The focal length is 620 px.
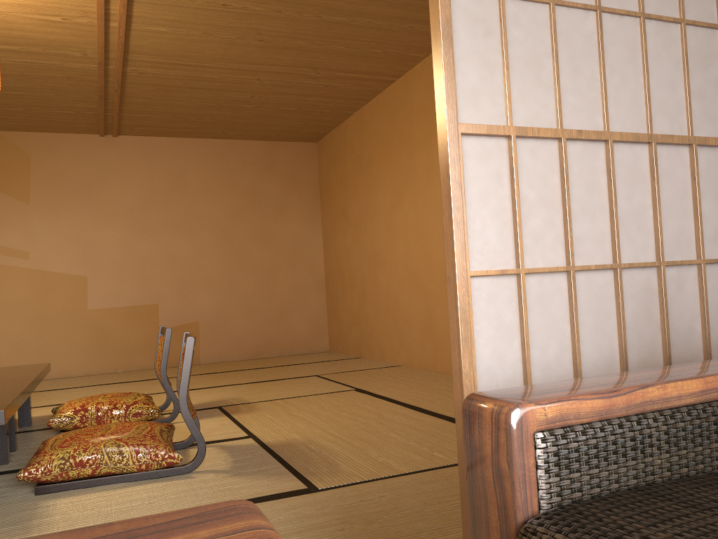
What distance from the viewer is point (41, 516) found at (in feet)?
6.82

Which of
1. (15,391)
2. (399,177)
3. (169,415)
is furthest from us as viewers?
(399,177)

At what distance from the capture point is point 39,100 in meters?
5.36

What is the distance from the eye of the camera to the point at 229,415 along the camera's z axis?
367 centimetres

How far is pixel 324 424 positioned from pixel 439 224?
2132 mm

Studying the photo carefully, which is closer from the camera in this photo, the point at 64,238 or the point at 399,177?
the point at 399,177

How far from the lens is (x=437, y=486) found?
214 cm

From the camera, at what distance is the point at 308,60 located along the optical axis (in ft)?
15.8

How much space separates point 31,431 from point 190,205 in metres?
3.70

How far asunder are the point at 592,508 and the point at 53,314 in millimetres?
6493

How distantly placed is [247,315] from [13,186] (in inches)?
106

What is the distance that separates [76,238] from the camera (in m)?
6.40

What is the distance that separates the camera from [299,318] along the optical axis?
286 inches

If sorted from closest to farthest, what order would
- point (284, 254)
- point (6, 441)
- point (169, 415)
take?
point (6, 441), point (169, 415), point (284, 254)

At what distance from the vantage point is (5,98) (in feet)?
17.3

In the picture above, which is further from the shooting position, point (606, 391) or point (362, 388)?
point (362, 388)

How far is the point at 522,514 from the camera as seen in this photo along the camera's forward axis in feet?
2.54

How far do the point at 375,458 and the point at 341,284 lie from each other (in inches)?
175

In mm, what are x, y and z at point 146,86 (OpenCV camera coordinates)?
(-1768, -1626, 5181)

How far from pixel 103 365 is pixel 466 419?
628 centimetres

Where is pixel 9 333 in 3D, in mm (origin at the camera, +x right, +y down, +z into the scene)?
(-3450, 511, 6137)

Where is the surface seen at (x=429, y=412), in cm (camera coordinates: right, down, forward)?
(39, 72, 342)

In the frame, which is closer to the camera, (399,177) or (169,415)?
(169,415)
